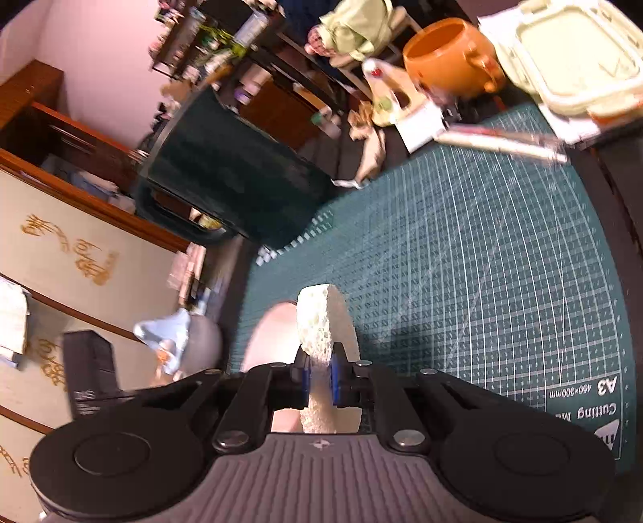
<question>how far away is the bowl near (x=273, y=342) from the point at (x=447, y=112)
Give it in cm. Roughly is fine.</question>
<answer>28 centimeters</answer>
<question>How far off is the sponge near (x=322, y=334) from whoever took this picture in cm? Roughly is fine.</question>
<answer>13 centimeters</answer>
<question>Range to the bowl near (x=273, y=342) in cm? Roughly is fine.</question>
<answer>24 centimeters</answer>
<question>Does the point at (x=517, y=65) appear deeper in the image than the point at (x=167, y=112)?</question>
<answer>No</answer>
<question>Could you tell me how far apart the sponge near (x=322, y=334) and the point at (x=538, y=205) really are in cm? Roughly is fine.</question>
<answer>18 centimeters</answer>
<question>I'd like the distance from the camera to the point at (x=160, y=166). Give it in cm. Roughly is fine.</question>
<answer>30 centimeters</answer>
